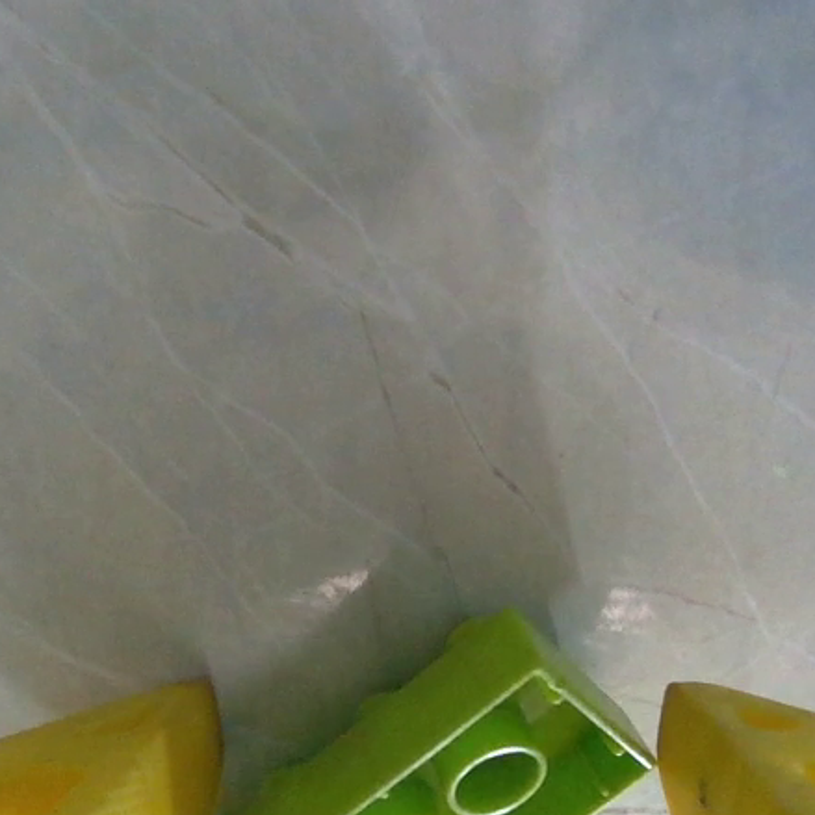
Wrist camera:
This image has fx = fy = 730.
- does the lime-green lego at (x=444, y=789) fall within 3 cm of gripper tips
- yep
